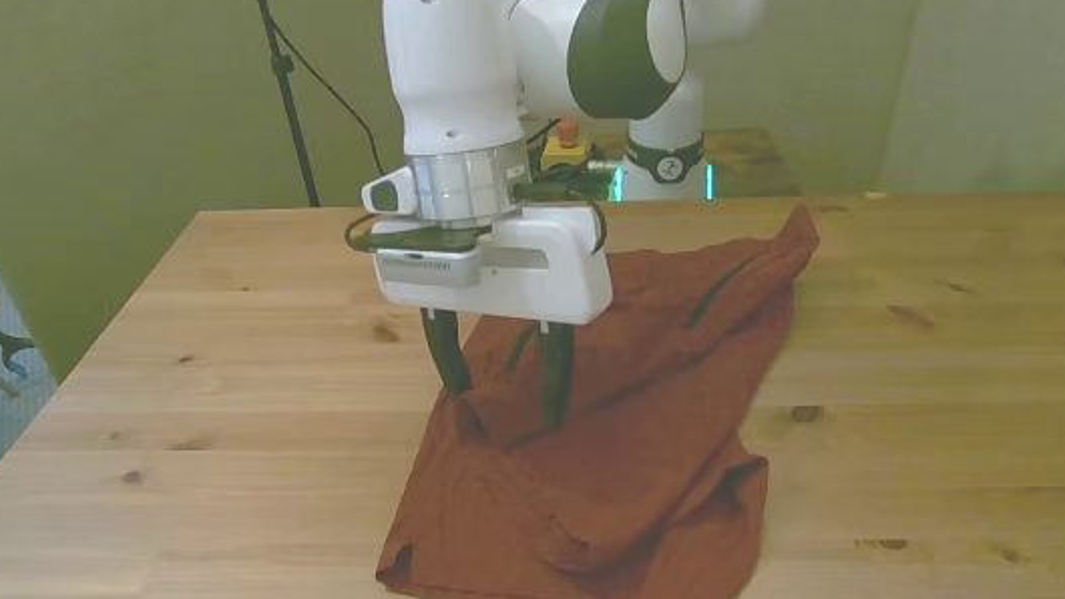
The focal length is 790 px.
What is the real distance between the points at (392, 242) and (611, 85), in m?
0.21
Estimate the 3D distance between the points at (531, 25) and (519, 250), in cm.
16.2
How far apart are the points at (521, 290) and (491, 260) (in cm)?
3.3
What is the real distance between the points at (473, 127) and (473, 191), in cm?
4.3
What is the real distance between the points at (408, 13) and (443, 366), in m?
0.28
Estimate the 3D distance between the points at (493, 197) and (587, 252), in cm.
7.5
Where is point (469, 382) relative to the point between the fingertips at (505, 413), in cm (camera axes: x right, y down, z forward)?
-3.1, -2.1, 2.3
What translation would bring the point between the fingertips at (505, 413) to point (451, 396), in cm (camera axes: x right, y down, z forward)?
-4.5, -1.1, 1.4
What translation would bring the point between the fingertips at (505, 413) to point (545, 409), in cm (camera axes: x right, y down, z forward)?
3.2, -1.1, -4.1
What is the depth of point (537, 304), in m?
0.56
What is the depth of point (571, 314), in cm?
54.4
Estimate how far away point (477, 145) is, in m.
0.53
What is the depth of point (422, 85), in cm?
52.2
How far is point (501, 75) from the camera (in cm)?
53.3
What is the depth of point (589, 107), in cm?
56.3
